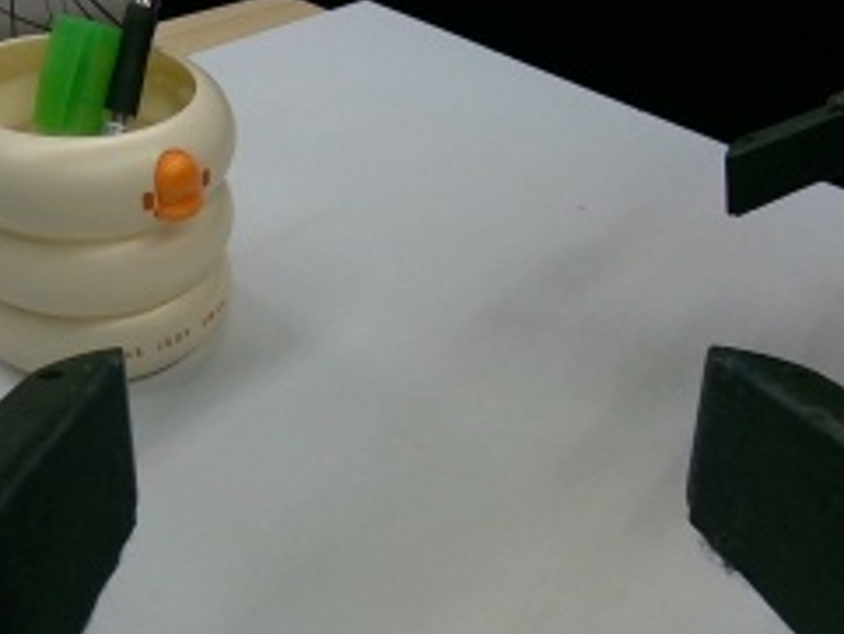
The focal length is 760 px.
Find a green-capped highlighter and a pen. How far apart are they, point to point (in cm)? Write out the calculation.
Green-capped highlighter: pixel (78, 64), depth ≈ 26.0 cm
Pen: pixel (138, 19), depth ≈ 26.4 cm
Gap across the image ≈ 2.6 cm
Depth gap = 26.4 − 26.0 = 0.4 cm
Total distance = √(gap across the image² + depth gap²) = √(2.6² + 0.4²) = 2.6 cm
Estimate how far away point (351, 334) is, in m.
0.322
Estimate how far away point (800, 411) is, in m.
0.078
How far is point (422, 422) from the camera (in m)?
0.289
